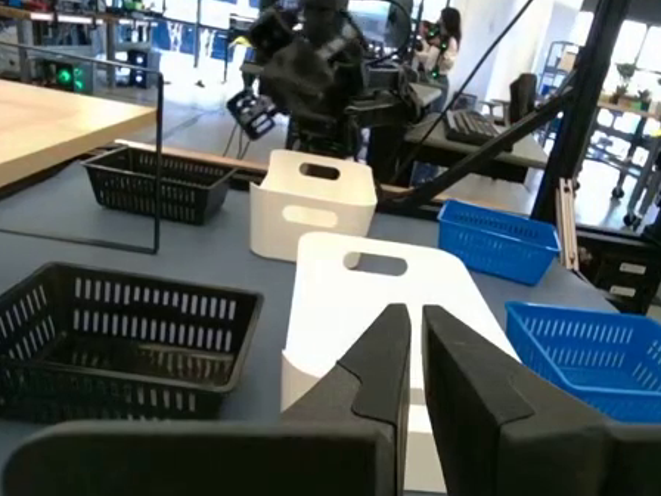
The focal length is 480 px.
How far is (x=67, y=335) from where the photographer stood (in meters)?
0.364

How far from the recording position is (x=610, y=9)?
1.956ft

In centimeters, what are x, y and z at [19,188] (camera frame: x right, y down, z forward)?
(-38.1, -7.4, 61.2)

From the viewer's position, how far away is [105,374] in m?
0.273

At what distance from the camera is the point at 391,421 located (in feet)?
0.196

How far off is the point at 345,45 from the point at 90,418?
476 millimetres

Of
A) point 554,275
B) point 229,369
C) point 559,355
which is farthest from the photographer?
point 554,275

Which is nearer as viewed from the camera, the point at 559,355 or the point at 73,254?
the point at 559,355

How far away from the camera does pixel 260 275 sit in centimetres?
50.3

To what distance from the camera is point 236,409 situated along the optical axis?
0.324m

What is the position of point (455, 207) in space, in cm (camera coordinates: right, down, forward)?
(17.4, -5.6, 65.1)

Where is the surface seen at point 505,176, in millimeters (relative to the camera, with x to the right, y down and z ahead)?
(388, -159, 1030)

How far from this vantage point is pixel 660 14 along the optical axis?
3182 millimetres

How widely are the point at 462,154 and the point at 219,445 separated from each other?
1.100 m

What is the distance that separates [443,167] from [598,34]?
496 mm

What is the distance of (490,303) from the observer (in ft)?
1.710

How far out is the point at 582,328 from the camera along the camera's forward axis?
409mm

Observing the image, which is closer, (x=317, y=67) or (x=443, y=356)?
(x=443, y=356)

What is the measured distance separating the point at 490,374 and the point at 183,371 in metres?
0.315

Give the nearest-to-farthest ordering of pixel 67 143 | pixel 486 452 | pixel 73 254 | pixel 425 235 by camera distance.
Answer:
pixel 486 452, pixel 67 143, pixel 73 254, pixel 425 235

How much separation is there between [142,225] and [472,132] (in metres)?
0.756

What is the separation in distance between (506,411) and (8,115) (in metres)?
0.392

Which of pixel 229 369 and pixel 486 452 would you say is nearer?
pixel 486 452
